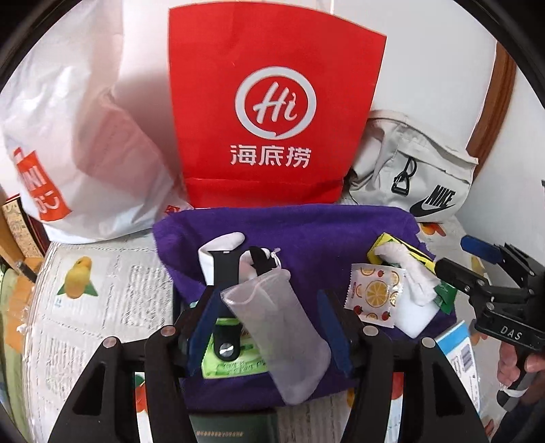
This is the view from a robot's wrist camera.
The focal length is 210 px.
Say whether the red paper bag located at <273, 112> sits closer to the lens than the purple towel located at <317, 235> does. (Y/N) Y.
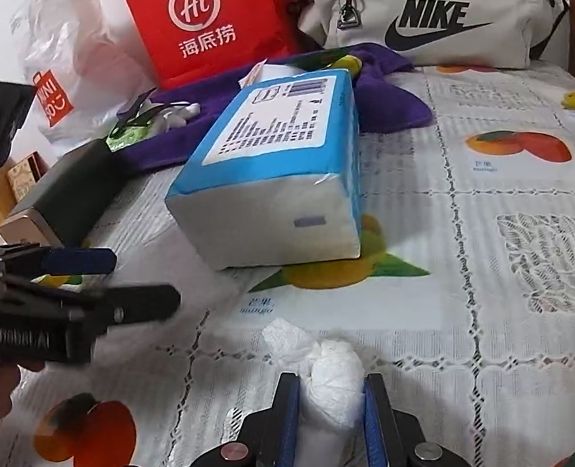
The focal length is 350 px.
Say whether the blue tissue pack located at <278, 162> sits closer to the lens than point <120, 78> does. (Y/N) Y.
